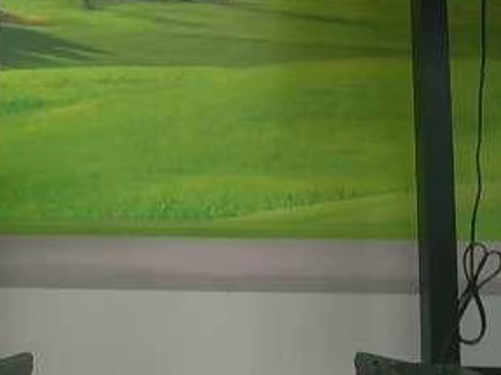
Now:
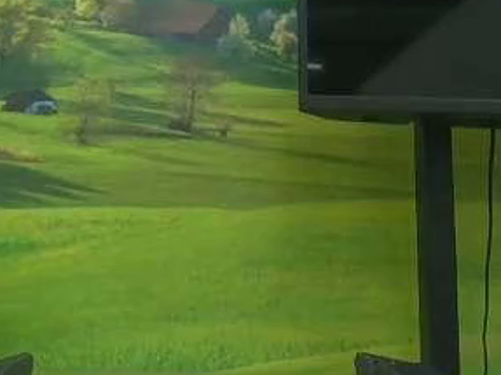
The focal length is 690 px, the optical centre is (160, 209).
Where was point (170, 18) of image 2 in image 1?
out of view
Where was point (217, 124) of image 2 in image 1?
out of view
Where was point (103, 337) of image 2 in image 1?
[109, 189]
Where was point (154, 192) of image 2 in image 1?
[158, 52]
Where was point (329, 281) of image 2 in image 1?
[328, 134]
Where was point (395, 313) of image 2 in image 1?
[392, 163]
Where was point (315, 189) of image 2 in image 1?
[314, 48]
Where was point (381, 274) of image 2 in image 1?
[378, 128]
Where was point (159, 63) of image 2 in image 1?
out of view
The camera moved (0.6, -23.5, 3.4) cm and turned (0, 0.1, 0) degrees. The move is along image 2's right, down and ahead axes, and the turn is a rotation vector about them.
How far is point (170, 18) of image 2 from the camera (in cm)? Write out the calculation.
Match in image 1: out of view, so can't triangulate
Depth: about 115.7 cm
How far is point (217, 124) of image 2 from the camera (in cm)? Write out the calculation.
Match in image 1: out of view, so can't triangulate
Depth: about 112.5 cm
